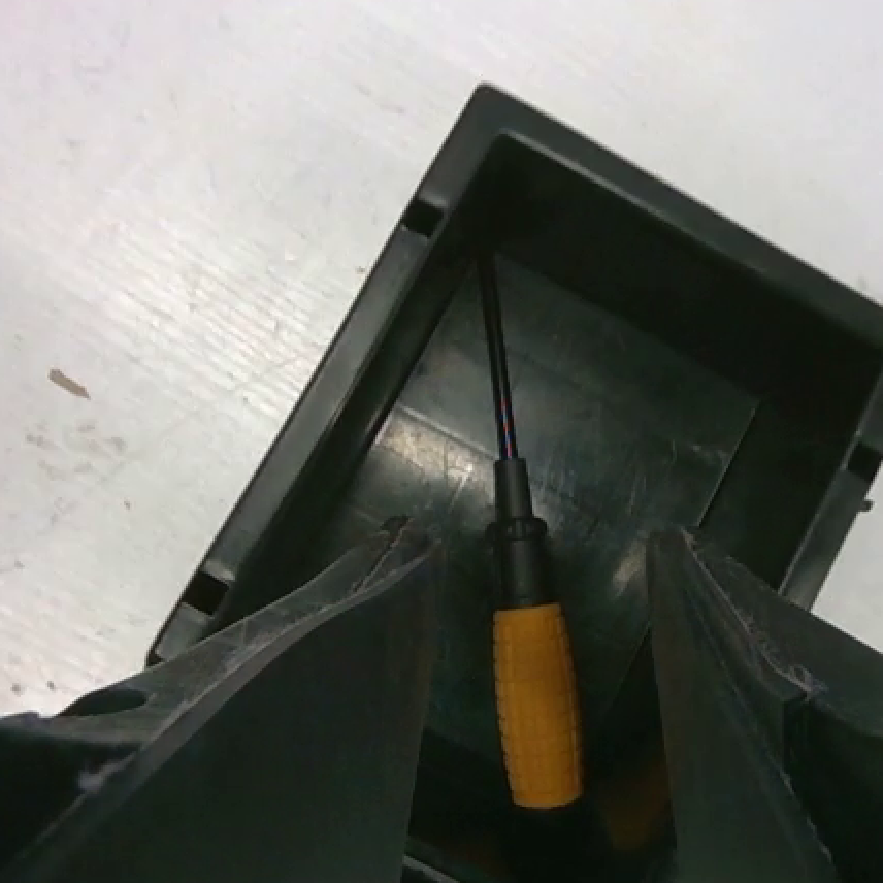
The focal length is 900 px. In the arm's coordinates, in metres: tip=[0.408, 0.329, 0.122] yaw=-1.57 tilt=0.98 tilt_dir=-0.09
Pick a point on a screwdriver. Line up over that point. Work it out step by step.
Screwdriver: pixel (535, 700)
Spot straight below the gripper: (495, 532)
Gap right in the image: about 0.010 m
Gap up in the image: about -0.044 m
Image right, in the arm's axes = (cos(yaw), sin(yaw)) = (cos(-1.57), sin(-1.57)) = (0.001, -1.000)
Image up, in the arm's axes = (-sin(yaw), cos(yaw)) = (1.000, 0.001)
Move = gap right * image right + gap up * image up = 0.010 * (0.001, -1.000) + (-0.044) * (1.000, 0.001) = (-0.044, -0.010) m
Target = tip + move = (0.408, 0.329) + (-0.044, -0.010) = (0.364, 0.319) m
Distance to move = sqrt((-0.044)^2 + (-0.010)^2) = 0.045 m
Lined up before the move (within 0.02 m)? 0.045 >= 0.02, so no
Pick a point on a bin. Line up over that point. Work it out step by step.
Bin: pixel (721, 256)
Spot straight below the gripper: (495, 532)
Gap right in the image: about 0.046 m
Gap up in the image: about 0.063 m
Image right, in the arm's axes = (cos(yaw), sin(yaw)) = (cos(-1.57), sin(-1.57)) = (0.001, -1.000)
Image up, in the arm's axes = (-sin(yaw), cos(yaw)) = (1.000, 0.001)
Move = gap right * image right + gap up * image up = 0.046 * (0.001, -1.000) + 0.063 * (1.000, 0.001) = (0.063, -0.046) m
Target = tip + move = (0.408, 0.329) + (0.063, -0.046) = (0.471, 0.283) m
Distance to move = sqrt(0.063^2 + (-0.046)^2) = 0.078 m
Lined up before the move (within 0.02 m)? 0.078 >= 0.02, so no
